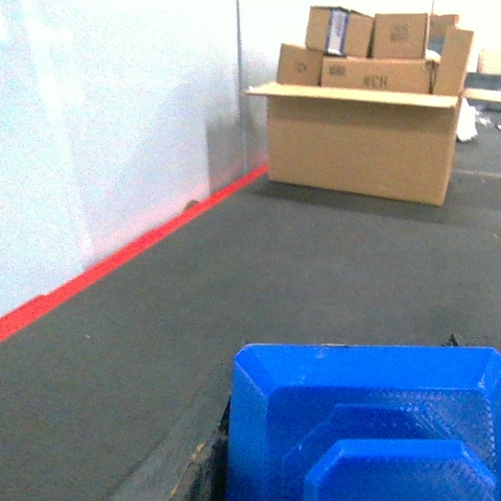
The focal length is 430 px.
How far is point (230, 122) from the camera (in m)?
1.091
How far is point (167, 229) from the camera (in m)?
0.871
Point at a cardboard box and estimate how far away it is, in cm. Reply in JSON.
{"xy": [337, 31], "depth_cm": 98.1}
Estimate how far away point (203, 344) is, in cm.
54.0
